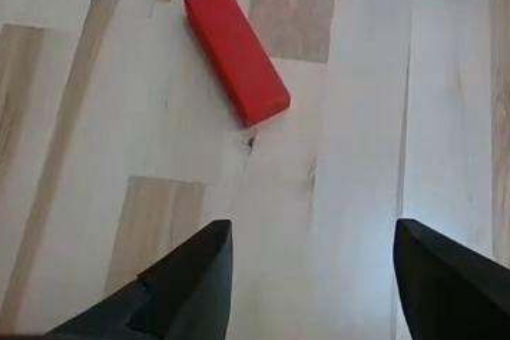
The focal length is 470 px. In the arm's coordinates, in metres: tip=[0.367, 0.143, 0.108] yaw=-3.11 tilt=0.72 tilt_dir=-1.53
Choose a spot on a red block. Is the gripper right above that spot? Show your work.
Red block: at (237, 50)
Spot straight below the gripper: (294, 288)
Error right in the image ≈ -0.027 m
Error up in the image ≈ 0.112 m
Image right, in the arm's axes = (cos(yaw), sin(yaw)) = (cos(-3.11), sin(-3.11)) = (-1.000, -0.032)
Image up, in the arm's axes = (-sin(yaw), cos(yaw)) = (0.032, -1.000)
Move = error right × image right + error up × image up = -0.027 × (-1.000, -0.032) + 0.112 × (0.032, -1.000) = (0.031, -0.111) m
Target = tip + move = (0.367, 0.143) + (0.031, -0.111) = (0.398, 0.032) m
Distance to move = √(0.031² + (-0.111)²) = 0.115 m
Lined up (within 0.02 m)? 0.115 ≥ 0.02, so no
